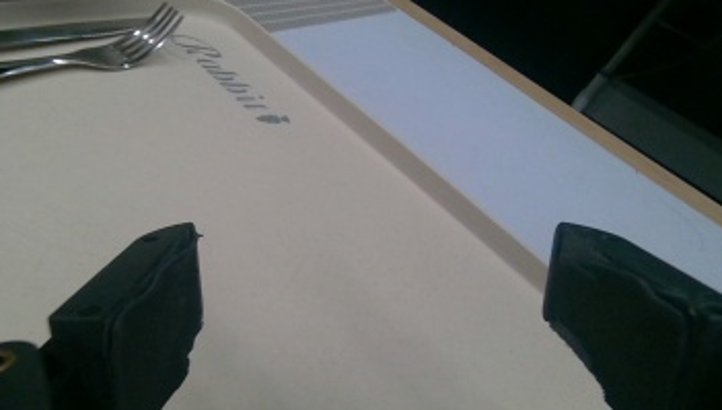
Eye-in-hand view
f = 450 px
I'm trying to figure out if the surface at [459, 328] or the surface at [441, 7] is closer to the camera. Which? surface at [459, 328]
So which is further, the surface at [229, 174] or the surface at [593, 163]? surface at [593, 163]
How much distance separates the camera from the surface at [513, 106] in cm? 39.5
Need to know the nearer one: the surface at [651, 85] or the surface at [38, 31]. surface at [38, 31]
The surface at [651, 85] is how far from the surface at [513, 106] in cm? 142.8
